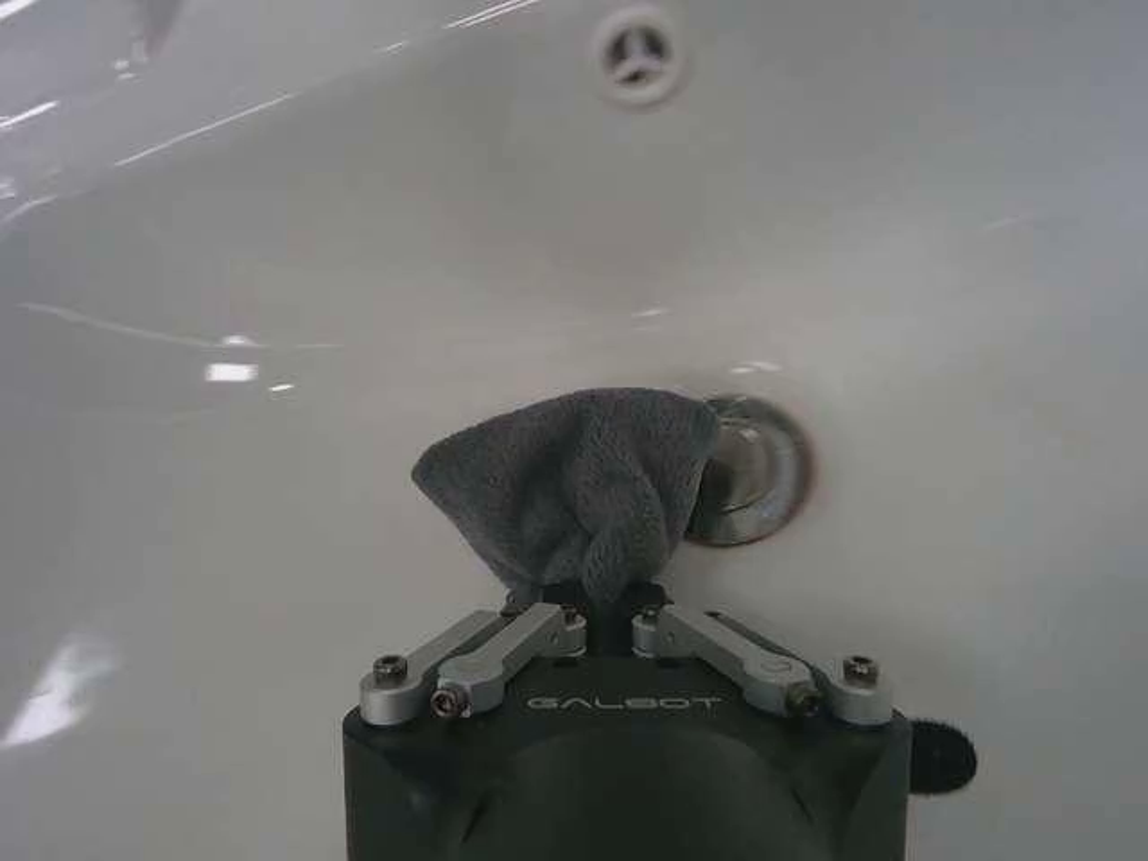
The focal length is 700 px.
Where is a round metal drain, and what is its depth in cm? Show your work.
Location: (639, 54)
Endpoints: (598, 71), (681, 41)
Size in the image = √((681 - 598)² + (71 - 41)²) = 88 px
Physical size ≈ 2.5 cm
Distance = focal length × physical size / size in the image = 700 × 2.5 / 88 = 19.9 cm
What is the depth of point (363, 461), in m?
0.270
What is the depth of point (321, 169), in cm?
23.3
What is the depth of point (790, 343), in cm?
23.7
